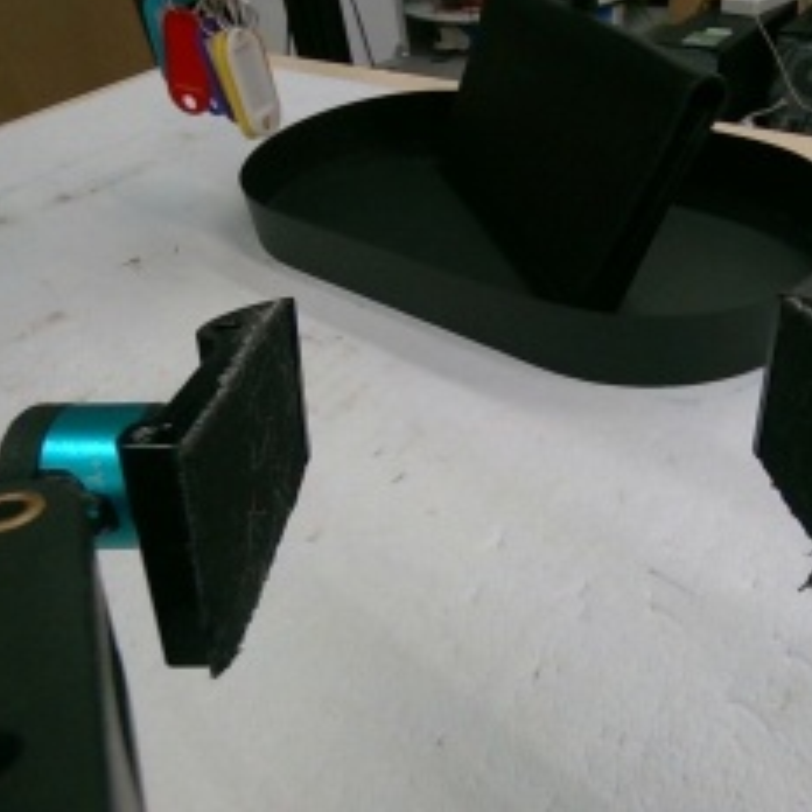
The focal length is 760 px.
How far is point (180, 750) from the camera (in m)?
0.181
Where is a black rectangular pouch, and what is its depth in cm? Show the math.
Pixel: (582, 117)
Opposite edges: (504, 255), (614, 28)
Size in pixels = sqrt((614 - 504)^2 + (255 - 28)^2) = 252 px
Actual size: about 10.2 cm
Distance = focal length * actual size / size in pixels = 760 * 10.2 / 252 = 30.8 cm
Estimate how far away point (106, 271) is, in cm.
37.9
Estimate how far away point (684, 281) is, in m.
0.313
